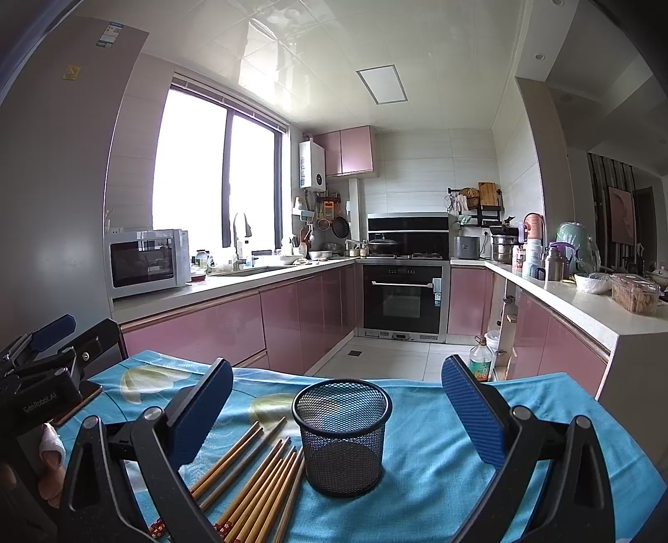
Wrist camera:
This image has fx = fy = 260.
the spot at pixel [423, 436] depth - 0.27 metres
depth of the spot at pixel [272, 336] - 1.32 metres
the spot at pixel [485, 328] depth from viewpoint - 2.04 metres
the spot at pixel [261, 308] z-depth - 1.23 metres
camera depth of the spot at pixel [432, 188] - 2.51 metres
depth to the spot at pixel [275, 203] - 2.42 metres
